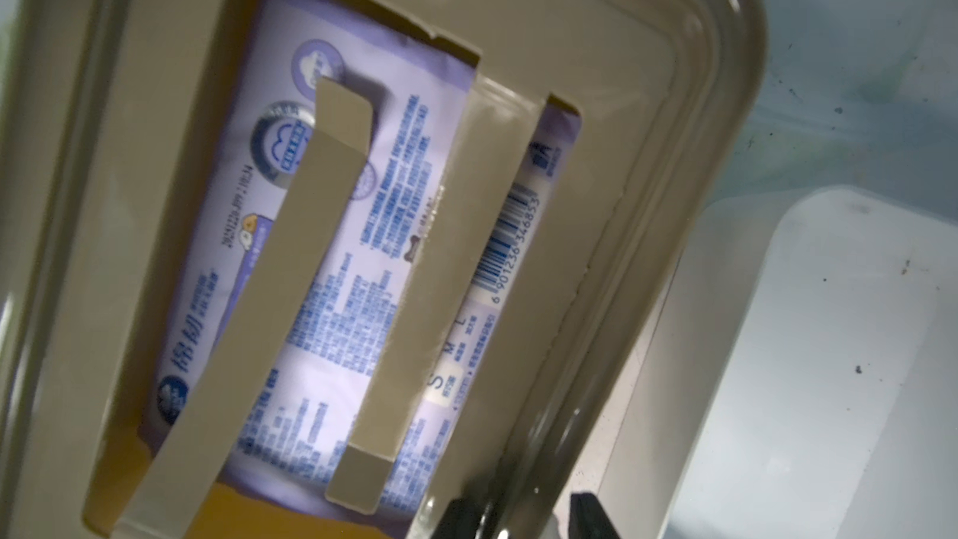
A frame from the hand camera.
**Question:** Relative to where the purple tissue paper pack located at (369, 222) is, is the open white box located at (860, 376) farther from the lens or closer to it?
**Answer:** farther

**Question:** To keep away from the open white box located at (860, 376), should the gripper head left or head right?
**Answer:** left

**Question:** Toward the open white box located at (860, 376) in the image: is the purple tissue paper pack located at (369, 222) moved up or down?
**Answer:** down

